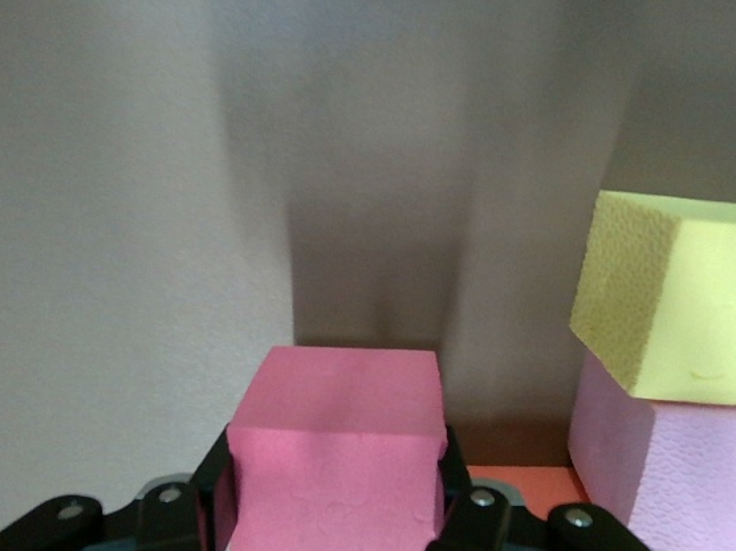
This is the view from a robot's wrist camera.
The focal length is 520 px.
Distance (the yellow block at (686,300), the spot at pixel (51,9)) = 227 millimeters.
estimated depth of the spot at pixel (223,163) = 191 millimeters.
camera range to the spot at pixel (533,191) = 199 millimeters.
